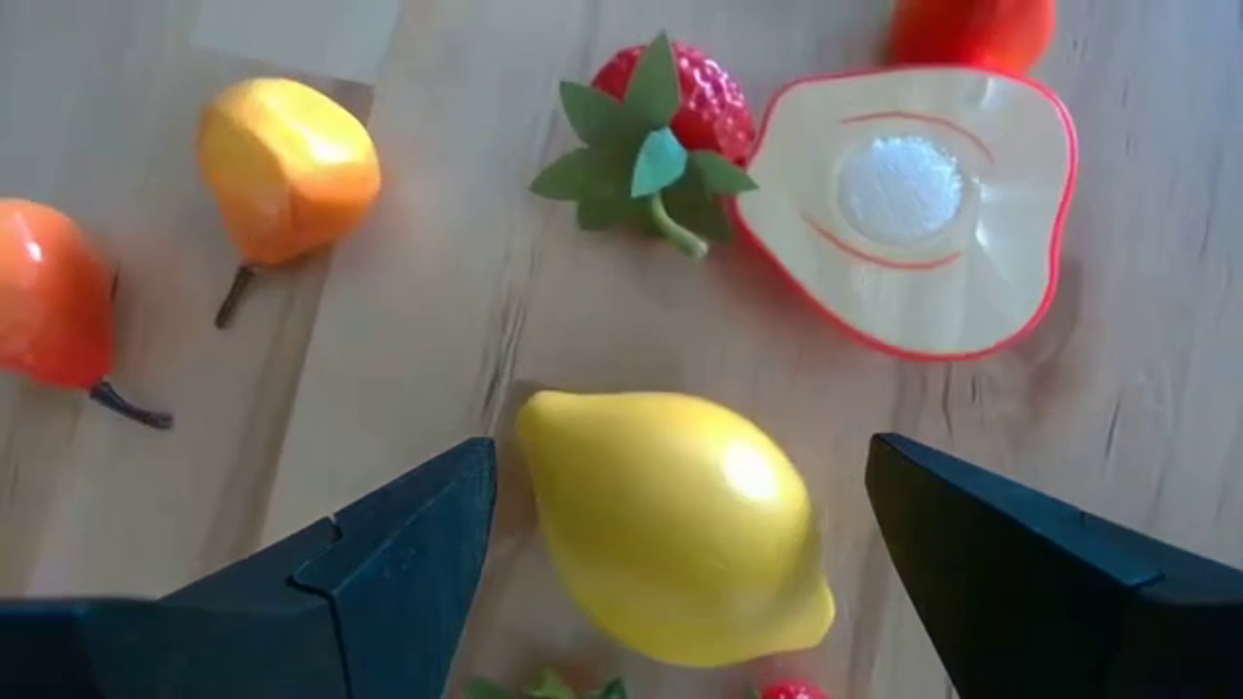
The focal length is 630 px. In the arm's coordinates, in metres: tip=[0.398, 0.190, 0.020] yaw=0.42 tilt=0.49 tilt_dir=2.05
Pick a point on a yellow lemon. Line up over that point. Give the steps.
Yellow lemon: pixel (676, 523)
Going straight down, the gripper lands at: (694, 456)
Gap right in the picture ≈ -0.004 m
Gap up in the picture ≈ -0.010 m
Picture right, in the arm's axes = (cos(yaw), sin(yaw)) = (cos(0.42), sin(0.42)) = (0.913, 0.408)
Picture up, in the arm's axes = (-sin(yaw), cos(yaw)) = (-0.408, 0.913)
Move = gap right × picture right + gap up × picture up = -0.004 × (0.913, 0.408) + (-0.010) × (-0.408, 0.913) = (0.000, -0.011) m
Target = tip + move = (0.398, 0.190) + (0.000, -0.011) = (0.398, 0.179) m
Distance to move = √(0.000² + (-0.011)²) = 0.011 m
Lined up before moving (within 0.02 m)? 0.011 < 0.02, so yes
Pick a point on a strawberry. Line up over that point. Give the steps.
Strawberry: pixel (653, 111)
Going straight down, the gripper lands at: (694, 456)
Gap right in the picture ≈ -0.007 m
Gap up in the picture ≈ 0.059 m
Picture right, in the arm's axes = (cos(yaw), sin(yaw)) = (cos(0.42), sin(0.42)) = (0.913, 0.408)
Picture up, in the arm's axes = (-sin(yaw), cos(yaw)) = (-0.408, 0.913)
Move = gap right × picture right + gap up × picture up = -0.007 × (0.913, 0.408) + 0.059 × (-0.408, 0.913) = (-0.030, 0.051) m
Target = tip + move = (0.398, 0.190) + (-0.030, 0.051) = (0.368, 0.241) m
Distance to move = √((-0.030)² + 0.051²) = 0.059 m
Lined up before moving (within 0.02 m)? 0.059 ≥ 0.02, so no
